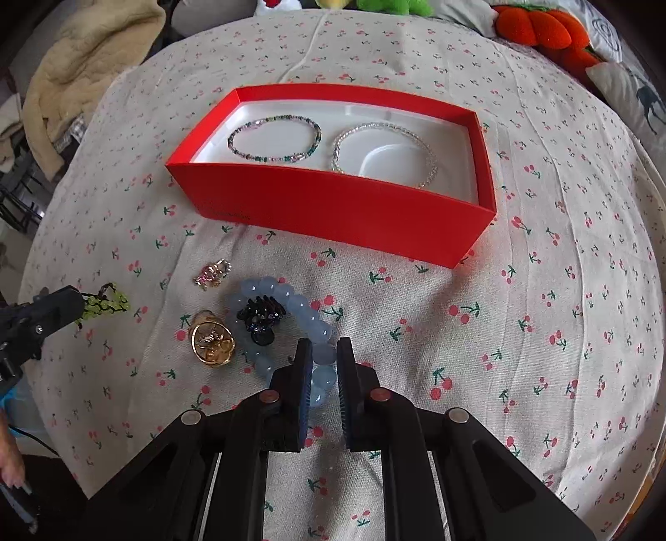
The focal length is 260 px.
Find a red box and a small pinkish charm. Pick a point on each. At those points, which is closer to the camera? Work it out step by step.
Red box: pixel (333, 217), depth ≈ 13.0 cm
Small pinkish charm: pixel (212, 273), depth ≈ 15.3 cm
Comparison: 13.0 < 15.3
Answer: red box
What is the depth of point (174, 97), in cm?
24.6
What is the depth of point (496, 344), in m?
0.12
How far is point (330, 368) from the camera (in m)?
0.12
